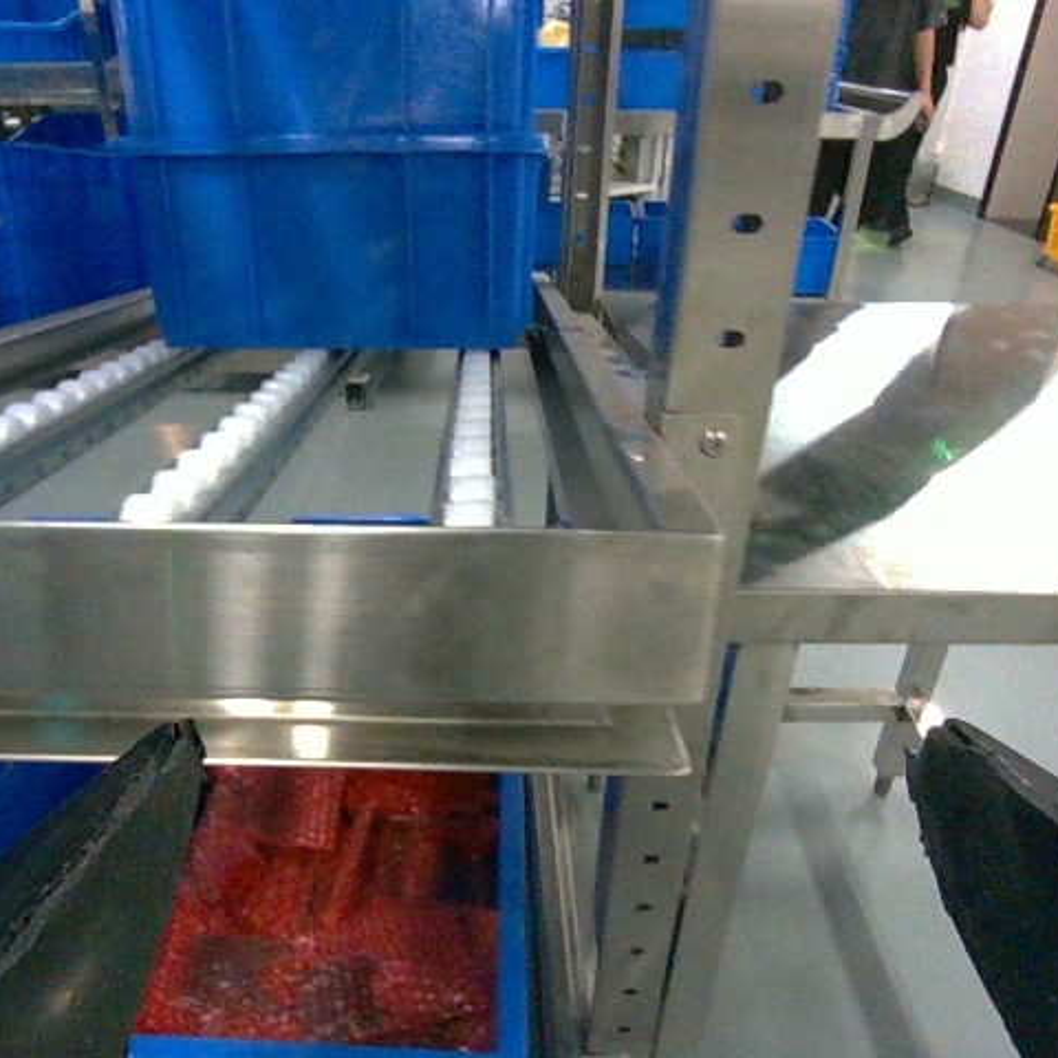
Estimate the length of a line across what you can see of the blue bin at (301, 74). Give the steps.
Actual size ≈ 31.0 cm
Endpoints: (131, 74), (530, 74)
Apparent size = 530 - 131 = 399 px
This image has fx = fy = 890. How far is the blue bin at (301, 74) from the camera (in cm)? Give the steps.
Depth = focal length * actual size / apparent size = 890 * 31.0 / 399 = 69.1 cm
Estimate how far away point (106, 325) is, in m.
0.826
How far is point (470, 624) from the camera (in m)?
0.300
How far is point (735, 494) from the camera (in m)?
0.408
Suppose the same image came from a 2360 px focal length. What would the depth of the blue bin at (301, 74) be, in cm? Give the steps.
Depth = focal length * actual size / apparent size = 2360 * 31.0 / 399 = 183.4 cm
